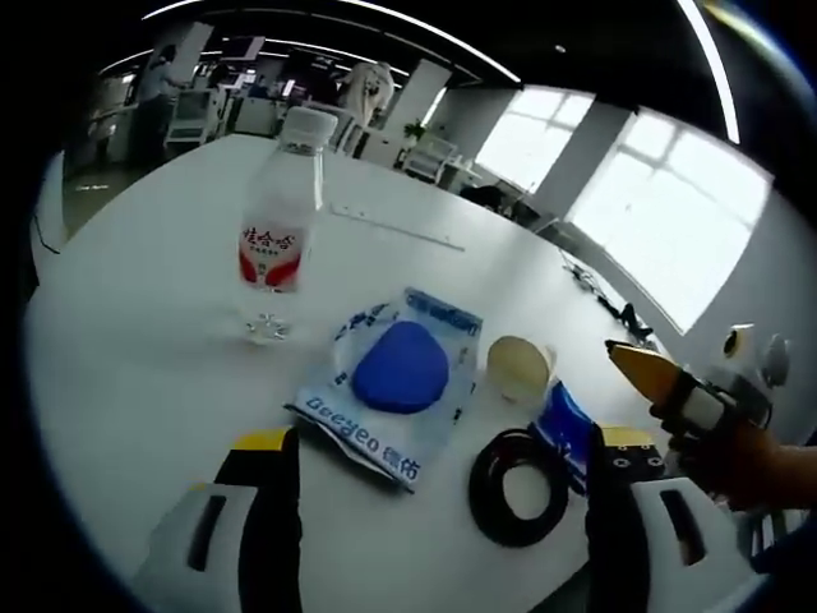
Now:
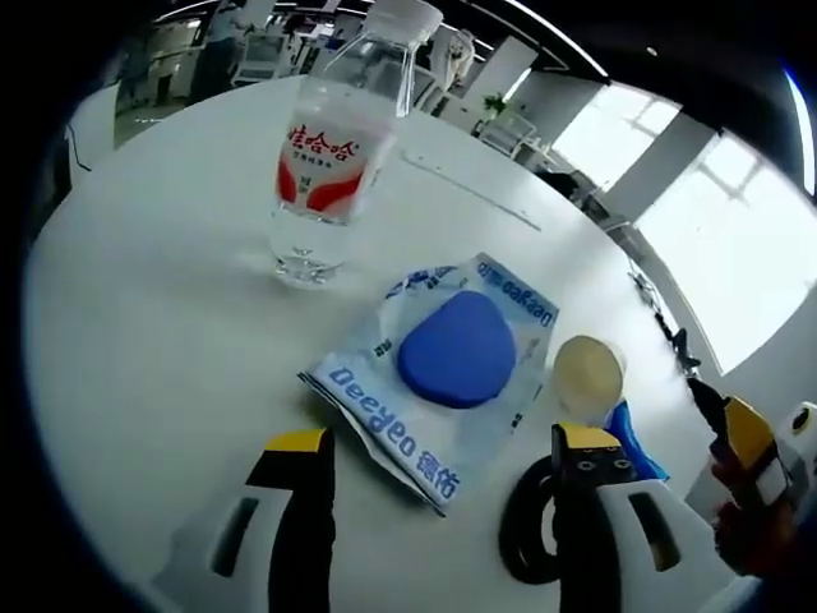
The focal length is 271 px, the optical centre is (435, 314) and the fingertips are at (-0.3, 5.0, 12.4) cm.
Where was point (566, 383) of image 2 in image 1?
[500, 378]
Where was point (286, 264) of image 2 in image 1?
[254, 327]
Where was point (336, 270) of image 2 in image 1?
[293, 326]
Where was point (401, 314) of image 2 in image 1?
[350, 350]
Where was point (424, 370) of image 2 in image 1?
[376, 389]
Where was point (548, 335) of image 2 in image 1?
[476, 342]
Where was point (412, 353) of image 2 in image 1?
[364, 378]
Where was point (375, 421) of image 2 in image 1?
[344, 430]
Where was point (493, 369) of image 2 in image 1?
[431, 378]
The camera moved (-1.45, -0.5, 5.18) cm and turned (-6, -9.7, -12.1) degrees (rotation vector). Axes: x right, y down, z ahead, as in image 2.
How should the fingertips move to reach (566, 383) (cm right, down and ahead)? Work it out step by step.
Match in image 1: (500, 378)
Lens distortion: too large to triangulate
Depth ≈ 22.1 cm
Right of the camera ≈ 11.9 cm
Down from the camera ≈ 6.3 cm
Offset = (right, down, depth) − fingertips = (11.9, 6.3, 22.1) − (-0.3, 5.0, 12.4) = (12.2, 1.3, 9.7) cm
Between the fingers? no
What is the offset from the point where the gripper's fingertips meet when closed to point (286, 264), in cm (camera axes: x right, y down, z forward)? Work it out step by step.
Match in image 1: (254, 327)
Lens distortion: too large to triangulate
Depth ≈ 15.2 cm
Right of the camera ≈ -9.5 cm
Down from the camera ≈ -3.2 cm
Offset = (right, down, depth) − fingertips = (-9.5, -3.2, 15.2) − (-0.3, 5.0, 12.4) = (-9.2, -8.2, 2.8) cm
Between the fingers? no
